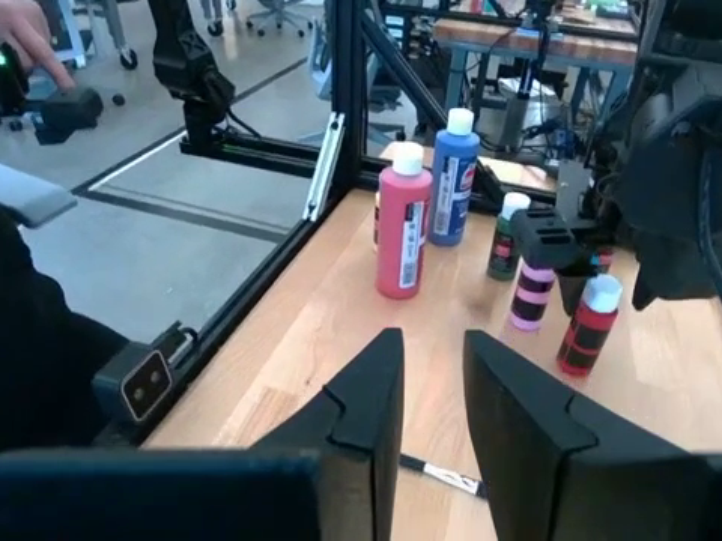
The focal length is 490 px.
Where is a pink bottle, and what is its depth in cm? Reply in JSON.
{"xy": [405, 179], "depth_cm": 45.4}
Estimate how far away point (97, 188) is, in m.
2.324
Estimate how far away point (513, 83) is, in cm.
333.8
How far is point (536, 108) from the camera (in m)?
3.069
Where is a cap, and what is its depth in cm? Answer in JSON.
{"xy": [602, 287], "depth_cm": 39.9}
